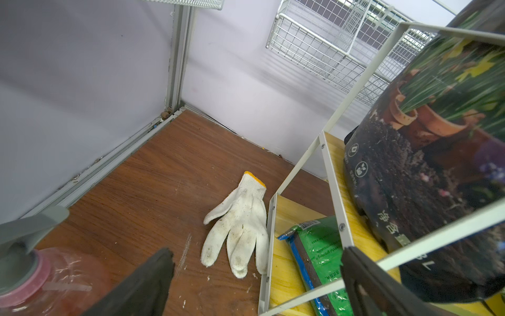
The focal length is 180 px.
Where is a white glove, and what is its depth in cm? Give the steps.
Position in the image: (242, 222)
Opposite edges: (233, 273), (240, 181)
Size in pixels = √((240 - 233)² + (273 - 181)²) = 92 px
Actual size ≈ 16.8 cm
Distance from the camera = focal length · actual size / size in pixels = 180 · 16.8 / 92 = 32.9 cm
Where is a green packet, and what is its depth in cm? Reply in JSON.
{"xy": [313, 238], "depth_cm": 27.6}
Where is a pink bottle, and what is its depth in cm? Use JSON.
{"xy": [53, 281], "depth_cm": 14.7}
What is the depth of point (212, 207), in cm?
35.2
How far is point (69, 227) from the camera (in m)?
0.24
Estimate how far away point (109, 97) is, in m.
0.33
